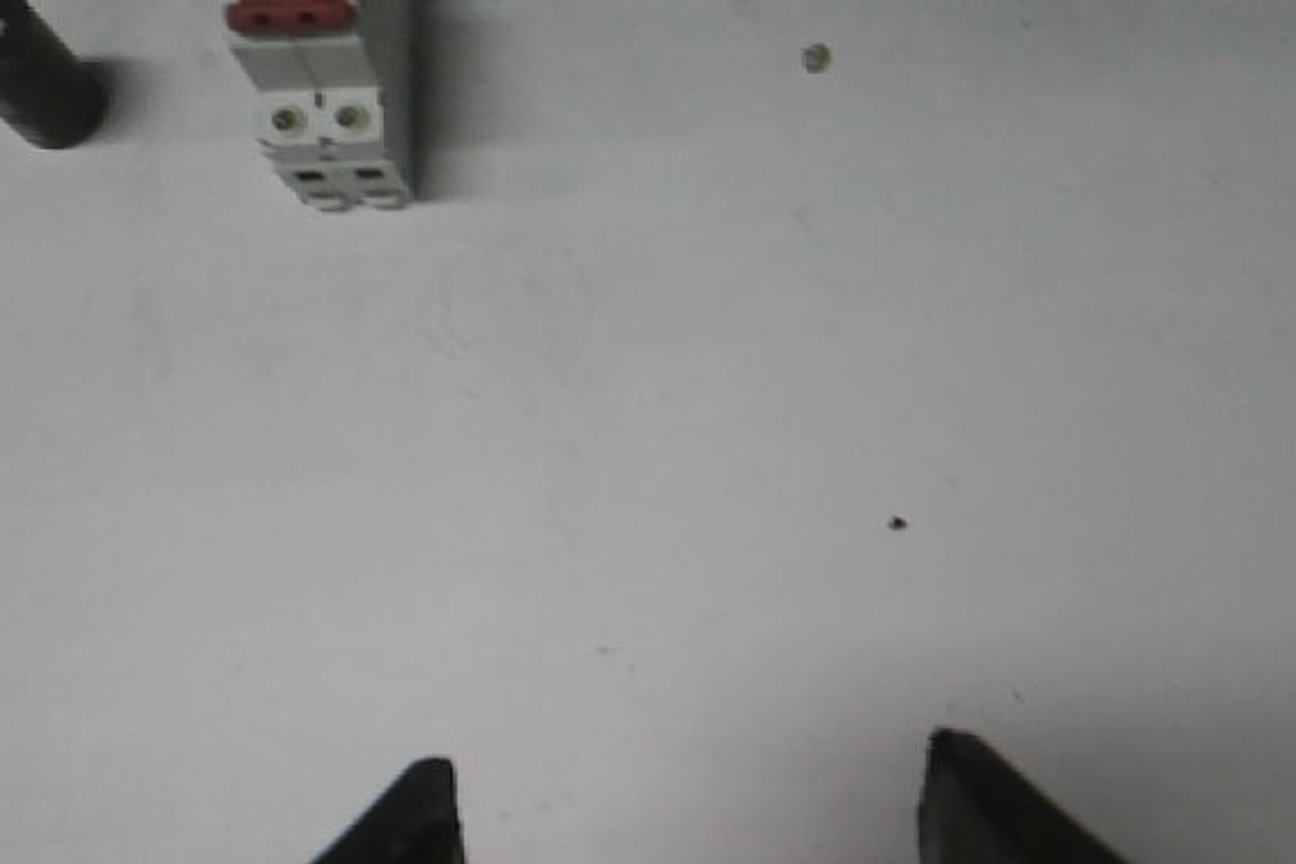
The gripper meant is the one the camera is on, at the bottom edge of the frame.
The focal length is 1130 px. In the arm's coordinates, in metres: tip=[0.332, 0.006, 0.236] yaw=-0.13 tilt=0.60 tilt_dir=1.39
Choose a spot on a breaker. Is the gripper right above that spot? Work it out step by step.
Breaker: at (325, 97)
Spot straight below the gripper: (685, 815)
Gap right in the image ~ -0.099 m
Gap up in the image ~ 0.201 m
Image right, in the arm's axes = (cos(yaw), sin(yaw)) = (cos(-0.13), sin(-0.13)) = (0.992, -0.130)
Image up, in the arm's axes = (-sin(yaw), cos(yaw)) = (0.130, 0.992)
Move = gap right * image right + gap up * image up = -0.099 * (0.992, -0.130) + 0.201 * (0.130, 0.992) = (-0.072, 0.212) m
Target = tip + move = (0.332, 0.006) + (-0.072, 0.212) = (0.260, 0.218) m
Distance to move = sqrt((-0.072)**2 + 0.212**2) = 0.224 m
Lined up (within 0.02 m)? 0.224 >= 0.02, so no
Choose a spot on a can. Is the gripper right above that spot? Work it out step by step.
Can: at (24, 70)
Spot straight below the gripper: (685, 815)
Gap right in the image ~ -0.188 m
Gap up in the image ~ 0.216 m
Image right, in the arm's axes = (cos(yaw), sin(yaw)) = (cos(-0.13), sin(-0.13)) = (0.992, -0.130)
Image up, in the arm's axes = (-sin(yaw), cos(yaw)) = (0.130, 0.992)
Move = gap right * image right + gap up * image up = -0.188 * (0.992, -0.130) + 0.216 * (0.130, 0.992) = (-0.158, 0.239) m
Target = tip + move = (0.332, 0.006) + (-0.158, 0.239) = (0.174, 0.245) m
Distance to move = sqrt((-0.158)**2 + 0.239**2) = 0.287 m
Lined up (within 0.02 m)? 0.287 >= 0.02, so no
